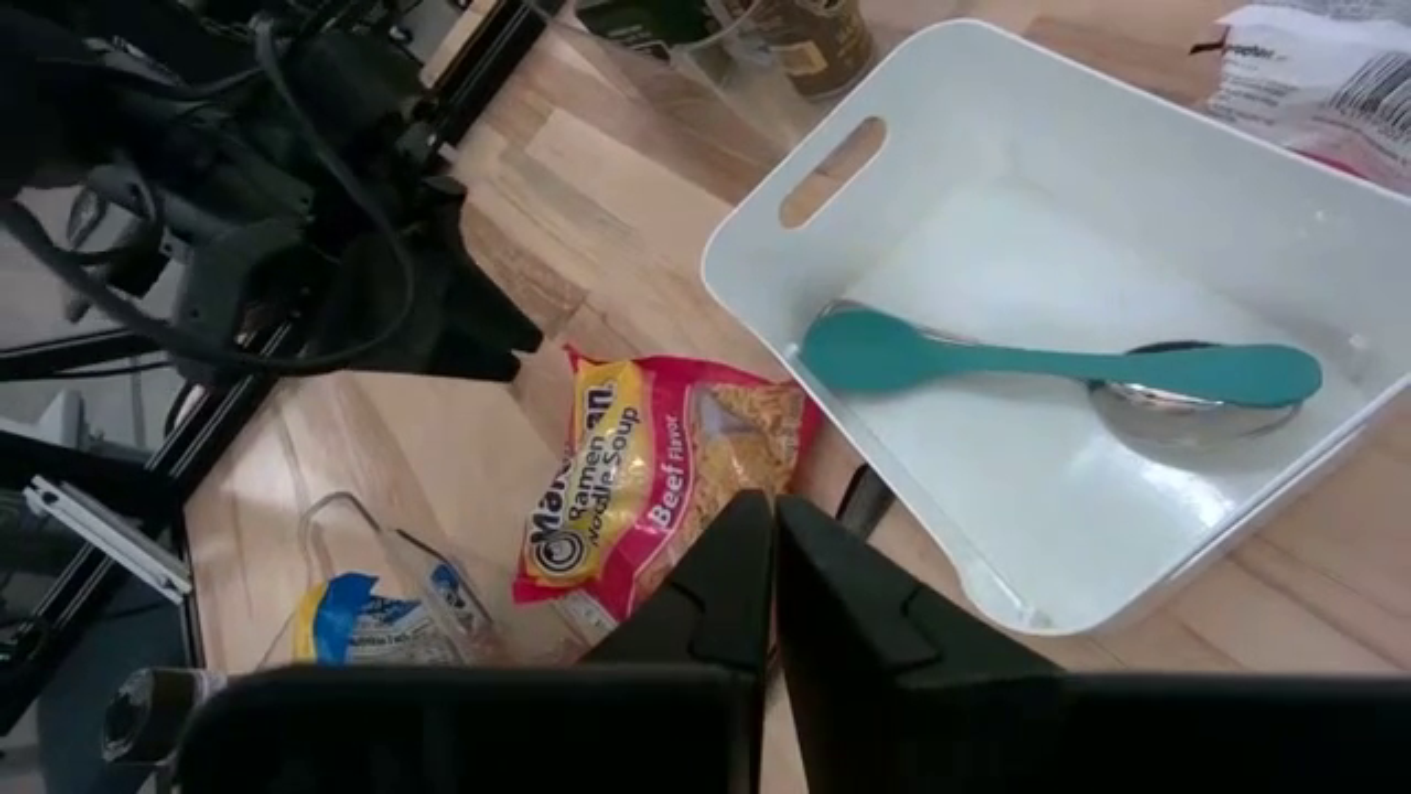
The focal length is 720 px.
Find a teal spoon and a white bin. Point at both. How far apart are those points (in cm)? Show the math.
Teal spoon: pixel (869, 353), depth ≈ 30.5 cm
White bin: pixel (1061, 219), depth ≈ 29.6 cm
Gap in the image plane ≈ 9.5 cm
Depth gap = 30.5 - 29.6 = 0.9 cm
Total distance = √(gap in the image plane² + depth gap²) = √(9.5² + 0.9²) = 9.5 cm
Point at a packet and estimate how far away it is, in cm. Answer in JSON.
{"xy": [688, 431], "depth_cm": 29.9}
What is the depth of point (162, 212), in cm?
26.3
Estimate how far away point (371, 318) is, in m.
0.278
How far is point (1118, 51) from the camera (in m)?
0.314
